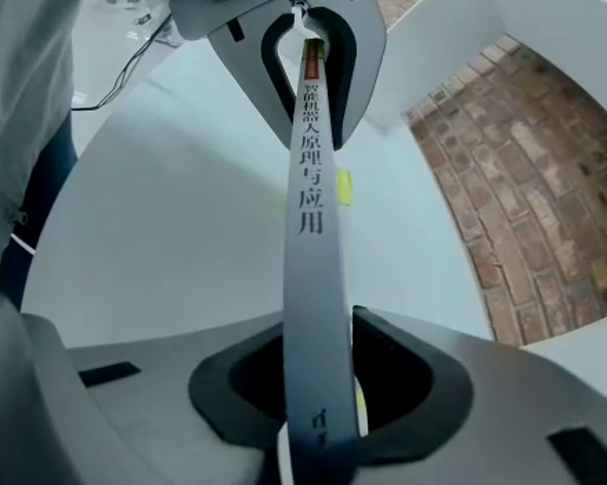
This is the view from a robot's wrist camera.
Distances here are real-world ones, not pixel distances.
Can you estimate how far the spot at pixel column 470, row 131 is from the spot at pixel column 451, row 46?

24.6 cm

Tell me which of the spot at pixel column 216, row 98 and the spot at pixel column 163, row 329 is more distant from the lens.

the spot at pixel column 216, row 98

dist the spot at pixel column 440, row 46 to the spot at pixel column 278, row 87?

56.4 cm

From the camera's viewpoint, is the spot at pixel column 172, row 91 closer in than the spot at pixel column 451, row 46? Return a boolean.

true

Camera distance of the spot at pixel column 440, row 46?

29.9 cm

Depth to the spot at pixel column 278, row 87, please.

9.7 cm

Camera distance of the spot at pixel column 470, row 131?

40.6 cm

